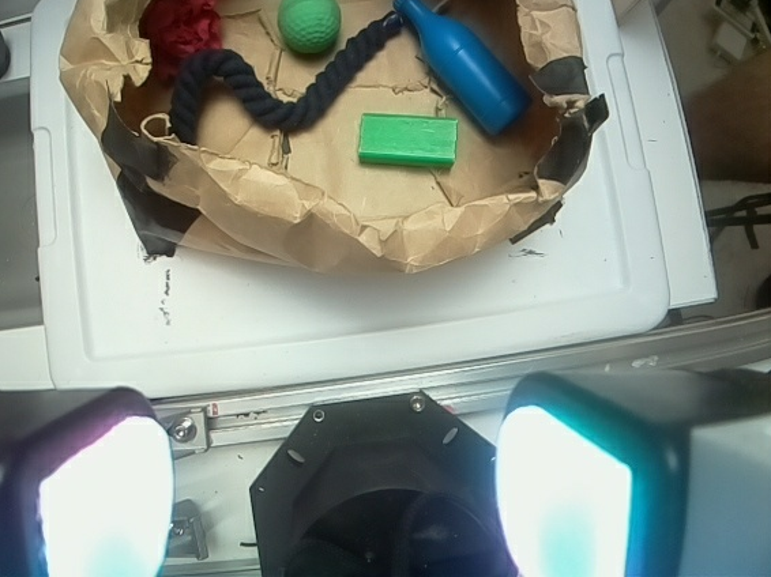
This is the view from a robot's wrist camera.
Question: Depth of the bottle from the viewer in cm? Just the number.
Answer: 27.2

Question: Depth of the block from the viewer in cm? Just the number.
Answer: 28.1

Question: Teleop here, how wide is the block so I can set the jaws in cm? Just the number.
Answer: 3.2

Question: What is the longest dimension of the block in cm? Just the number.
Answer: 6.1

